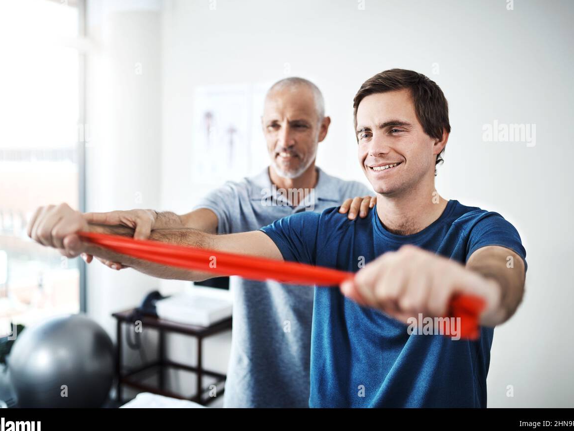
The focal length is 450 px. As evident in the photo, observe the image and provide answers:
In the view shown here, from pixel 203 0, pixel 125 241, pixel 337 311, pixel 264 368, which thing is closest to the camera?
pixel 125 241

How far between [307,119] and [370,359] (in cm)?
93

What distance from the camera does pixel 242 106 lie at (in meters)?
2.82

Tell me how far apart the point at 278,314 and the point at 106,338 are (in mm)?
1553

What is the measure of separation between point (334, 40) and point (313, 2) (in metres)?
0.23

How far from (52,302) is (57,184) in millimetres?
872

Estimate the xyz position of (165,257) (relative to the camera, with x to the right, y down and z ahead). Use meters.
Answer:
(-0.28, 0.10, 1.02)

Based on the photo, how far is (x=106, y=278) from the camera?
3301 millimetres

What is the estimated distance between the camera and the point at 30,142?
3.12 metres

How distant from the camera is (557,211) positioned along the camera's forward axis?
74.6 inches

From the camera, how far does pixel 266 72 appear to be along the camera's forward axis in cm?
264

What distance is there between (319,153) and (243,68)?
76 centimetres

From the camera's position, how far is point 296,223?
1353mm

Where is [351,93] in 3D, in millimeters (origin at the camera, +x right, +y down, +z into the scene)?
(335, -633, 2336)

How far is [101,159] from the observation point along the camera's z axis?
3.26 metres

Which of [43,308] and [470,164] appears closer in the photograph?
[470,164]

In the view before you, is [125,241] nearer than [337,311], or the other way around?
[125,241]

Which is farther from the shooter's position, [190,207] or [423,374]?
[190,207]

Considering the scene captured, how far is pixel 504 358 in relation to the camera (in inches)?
78.6

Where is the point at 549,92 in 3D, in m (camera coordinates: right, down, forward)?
(1.10, -0.51, 1.87)

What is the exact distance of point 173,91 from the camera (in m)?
3.11

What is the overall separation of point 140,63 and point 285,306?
2.25 meters

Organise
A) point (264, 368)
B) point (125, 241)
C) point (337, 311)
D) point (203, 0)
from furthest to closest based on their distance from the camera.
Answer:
point (203, 0), point (264, 368), point (337, 311), point (125, 241)
